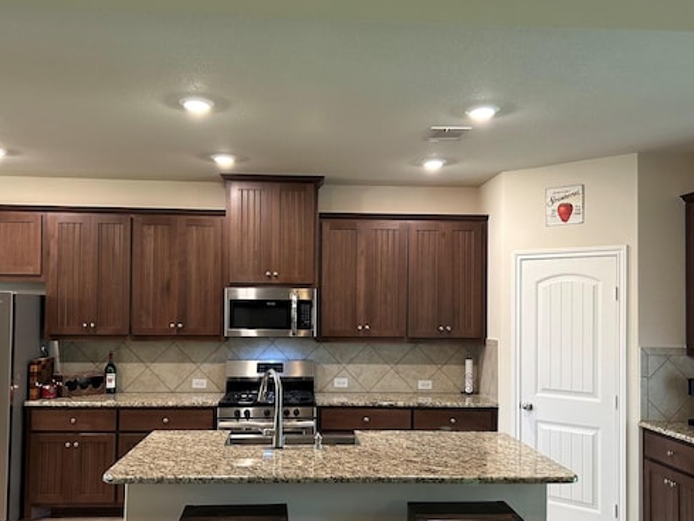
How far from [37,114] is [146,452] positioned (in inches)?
77.7

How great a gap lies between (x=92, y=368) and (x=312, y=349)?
6.06 feet

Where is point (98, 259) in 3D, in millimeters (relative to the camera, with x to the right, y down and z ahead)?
(-1964, -9, 4817)

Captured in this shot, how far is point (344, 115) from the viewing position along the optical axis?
3414mm

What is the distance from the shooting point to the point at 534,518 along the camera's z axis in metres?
2.70

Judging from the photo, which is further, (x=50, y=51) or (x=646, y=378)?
(x=646, y=378)

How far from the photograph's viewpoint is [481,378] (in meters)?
5.12

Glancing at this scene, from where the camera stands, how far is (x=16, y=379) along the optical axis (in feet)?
14.3

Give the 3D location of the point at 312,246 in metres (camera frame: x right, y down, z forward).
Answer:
(-0.27, -0.11, 4.82)

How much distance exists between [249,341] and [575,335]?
2.58 m

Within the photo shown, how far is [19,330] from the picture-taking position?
173 inches

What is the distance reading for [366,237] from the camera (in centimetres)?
503

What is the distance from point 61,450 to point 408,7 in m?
3.89

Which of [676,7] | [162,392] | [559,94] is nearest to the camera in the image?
[676,7]

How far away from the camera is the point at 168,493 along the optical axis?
2.60 metres

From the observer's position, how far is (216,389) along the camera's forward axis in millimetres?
5132

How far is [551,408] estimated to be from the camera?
4.35 m

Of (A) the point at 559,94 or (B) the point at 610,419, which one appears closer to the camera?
(A) the point at 559,94

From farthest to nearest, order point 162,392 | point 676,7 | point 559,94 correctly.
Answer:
point 162,392, point 559,94, point 676,7

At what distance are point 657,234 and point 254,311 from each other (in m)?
2.93

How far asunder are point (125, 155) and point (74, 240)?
3.18 feet

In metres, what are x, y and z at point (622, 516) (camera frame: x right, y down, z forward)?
(1.81, 1.68, 3.97)

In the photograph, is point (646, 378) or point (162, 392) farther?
point (162, 392)
